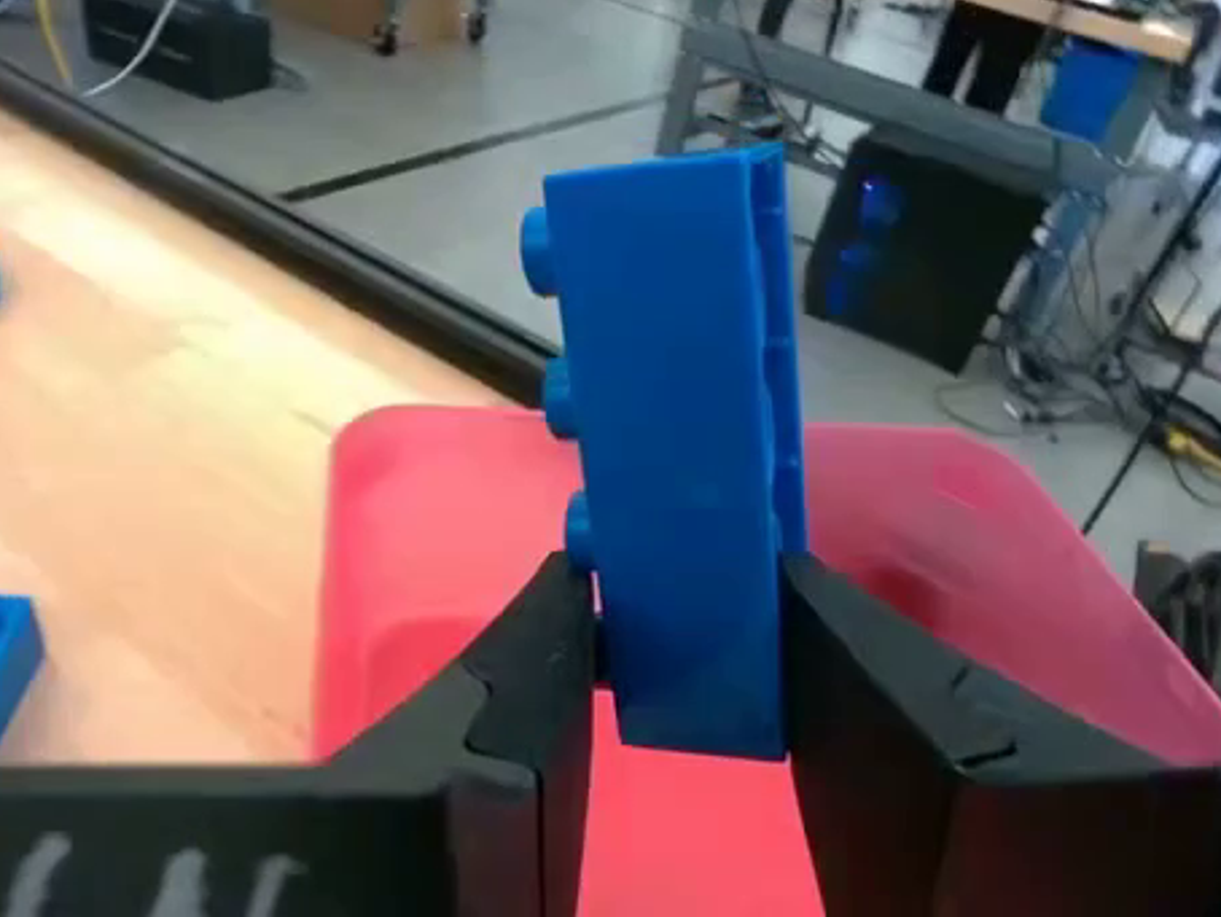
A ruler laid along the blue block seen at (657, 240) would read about 6.2 cm.
